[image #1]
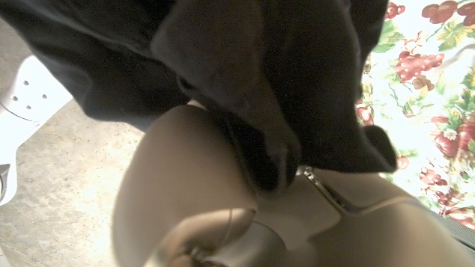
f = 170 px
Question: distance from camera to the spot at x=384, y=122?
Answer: 60.0 cm

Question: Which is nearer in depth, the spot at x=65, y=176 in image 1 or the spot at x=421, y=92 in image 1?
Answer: the spot at x=421, y=92 in image 1

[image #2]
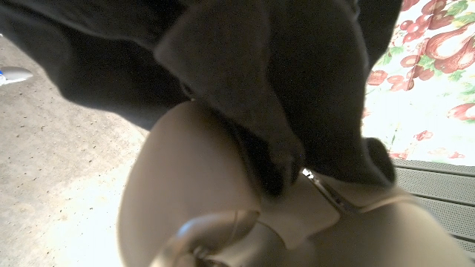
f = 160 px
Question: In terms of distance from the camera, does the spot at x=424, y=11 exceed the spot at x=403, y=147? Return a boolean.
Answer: false

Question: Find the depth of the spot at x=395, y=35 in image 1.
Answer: 48.5 cm

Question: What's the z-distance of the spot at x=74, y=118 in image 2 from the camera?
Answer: 63.5 cm

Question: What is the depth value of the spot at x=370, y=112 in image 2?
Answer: 50.0 cm

